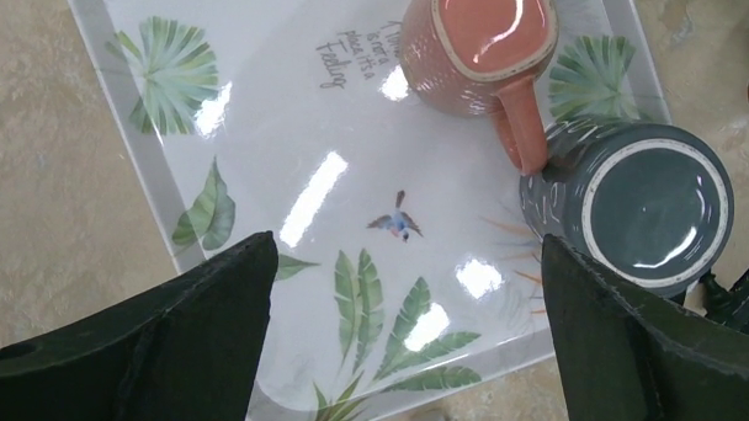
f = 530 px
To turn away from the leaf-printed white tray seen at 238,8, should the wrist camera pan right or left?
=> Right
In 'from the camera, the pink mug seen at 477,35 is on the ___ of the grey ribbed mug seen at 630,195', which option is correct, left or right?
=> Left
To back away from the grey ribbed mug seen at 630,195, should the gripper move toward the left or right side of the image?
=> Left
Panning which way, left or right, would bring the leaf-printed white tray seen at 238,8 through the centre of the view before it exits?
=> Left
